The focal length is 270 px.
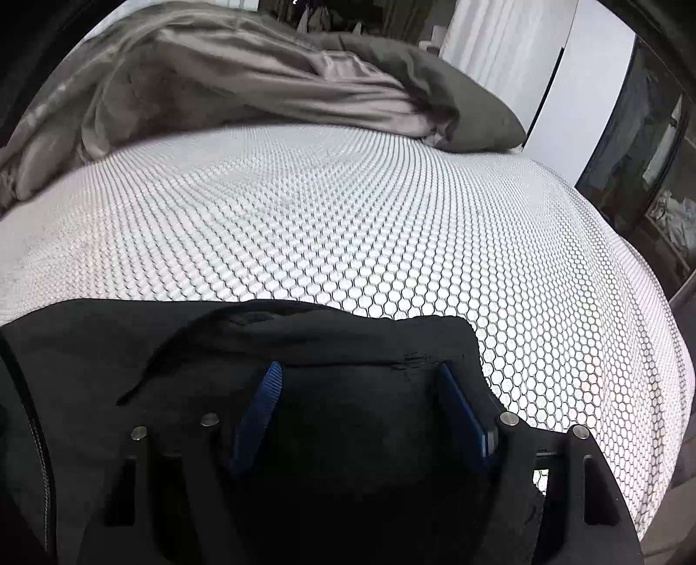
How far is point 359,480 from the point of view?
0.268 feet

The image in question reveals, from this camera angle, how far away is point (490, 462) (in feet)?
0.18

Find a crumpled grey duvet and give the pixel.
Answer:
[261, 78]

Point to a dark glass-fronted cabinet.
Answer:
(644, 165)
